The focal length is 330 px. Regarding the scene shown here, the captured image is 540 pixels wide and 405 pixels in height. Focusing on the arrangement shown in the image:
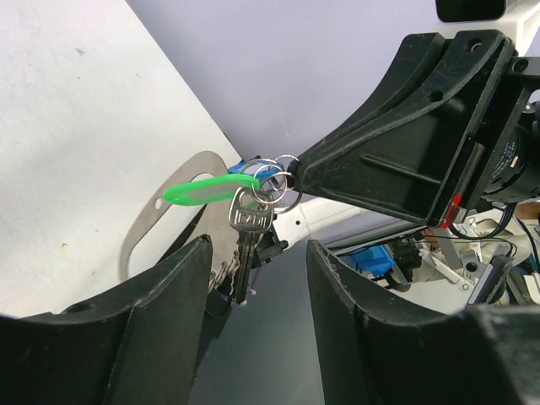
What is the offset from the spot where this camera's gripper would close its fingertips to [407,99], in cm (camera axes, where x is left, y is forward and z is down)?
(-7.5, 1.6, -7.0)

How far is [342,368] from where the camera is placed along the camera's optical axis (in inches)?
2.97

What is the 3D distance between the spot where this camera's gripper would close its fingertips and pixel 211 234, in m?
0.45

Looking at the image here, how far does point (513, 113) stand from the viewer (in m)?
0.17

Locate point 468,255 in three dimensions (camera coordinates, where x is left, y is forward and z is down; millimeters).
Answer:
(-462, 757, 113)

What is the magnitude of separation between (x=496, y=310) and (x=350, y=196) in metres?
0.13

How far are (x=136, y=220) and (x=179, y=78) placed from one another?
1.113 ft

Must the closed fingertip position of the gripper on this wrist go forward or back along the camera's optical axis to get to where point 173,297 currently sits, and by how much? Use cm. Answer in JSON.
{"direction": "back", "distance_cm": 5.4}

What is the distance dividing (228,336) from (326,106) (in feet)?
1.58

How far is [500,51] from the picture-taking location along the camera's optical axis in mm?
158

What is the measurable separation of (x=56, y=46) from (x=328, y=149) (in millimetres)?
517

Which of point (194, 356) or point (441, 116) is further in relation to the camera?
point (441, 116)

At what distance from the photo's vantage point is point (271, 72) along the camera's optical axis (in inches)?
26.69

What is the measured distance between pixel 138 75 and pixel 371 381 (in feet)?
2.13

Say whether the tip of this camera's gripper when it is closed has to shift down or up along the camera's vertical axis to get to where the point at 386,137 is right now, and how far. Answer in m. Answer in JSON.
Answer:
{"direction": "up", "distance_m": 0.051}

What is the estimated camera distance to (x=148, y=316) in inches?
2.97

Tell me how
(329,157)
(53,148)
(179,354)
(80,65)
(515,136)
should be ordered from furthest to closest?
(80,65) > (53,148) > (515,136) > (329,157) > (179,354)

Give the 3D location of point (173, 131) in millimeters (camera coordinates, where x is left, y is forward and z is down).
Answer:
(177, 617, -140)

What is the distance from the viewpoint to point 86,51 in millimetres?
523

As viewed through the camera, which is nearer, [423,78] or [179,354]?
[179,354]

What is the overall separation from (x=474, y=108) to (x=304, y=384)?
0.66 meters

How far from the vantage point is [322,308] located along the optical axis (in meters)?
0.10

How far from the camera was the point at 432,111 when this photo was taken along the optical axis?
0.543 ft

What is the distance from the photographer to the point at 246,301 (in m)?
0.62

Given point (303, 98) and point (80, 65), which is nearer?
point (80, 65)

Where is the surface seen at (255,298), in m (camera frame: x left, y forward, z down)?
(0.025, 0.642, 0.178)

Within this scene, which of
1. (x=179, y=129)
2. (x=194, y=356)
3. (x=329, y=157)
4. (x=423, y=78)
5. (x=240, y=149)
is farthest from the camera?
(x=240, y=149)
